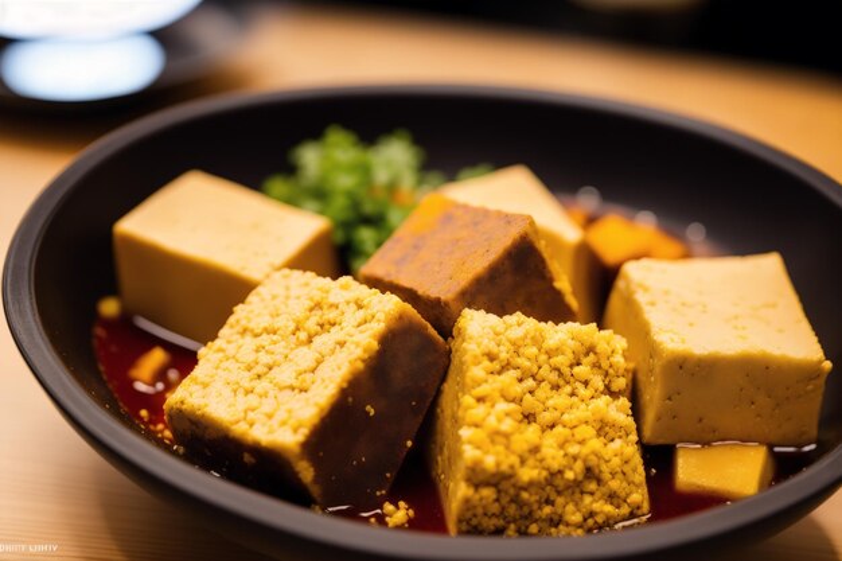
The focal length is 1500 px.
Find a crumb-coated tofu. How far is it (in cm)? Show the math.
Pixel: (312, 388)
Edge pixels: (167, 420), (447, 355)
Apparent span = √((447 - 167)² + (420 - 355)²) = 287 px
True span ≈ 5.5 cm
Depth = focal length · true span / apparent span = 1500 · 5.5 / 287 = 28.7 cm
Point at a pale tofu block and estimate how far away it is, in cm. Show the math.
Pixel: (720, 350)
Edge pixels: (618, 277), (817, 423)
Apparent span = √((817 - 618)² + (423 - 277)²) = 247 px
True span ≈ 5.0 cm
Depth = focal length · true span / apparent span = 1500 · 5.0 / 247 = 30.4 cm
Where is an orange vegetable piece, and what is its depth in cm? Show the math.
Pixel: (630, 241)
Edge pixels: (585, 236), (687, 249)
Apparent span = √((687 - 585)² + (249 - 236)²) = 103 px
True span ≈ 2.5 cm
Depth = focal length · true span / apparent span = 1500 · 2.5 / 103 = 36.4 cm
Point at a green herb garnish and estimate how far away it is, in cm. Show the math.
Pixel: (359, 184)
Edge pixels: (262, 187), (491, 168)
Apparent span = √((491 - 262)² + (187 - 168)²) = 230 px
True span ≈ 5.8 cm
Depth = focal length · true span / apparent span = 1500 · 5.8 / 230 = 37.8 cm
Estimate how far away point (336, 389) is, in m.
0.28
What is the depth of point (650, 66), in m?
0.52
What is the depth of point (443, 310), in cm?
29.9
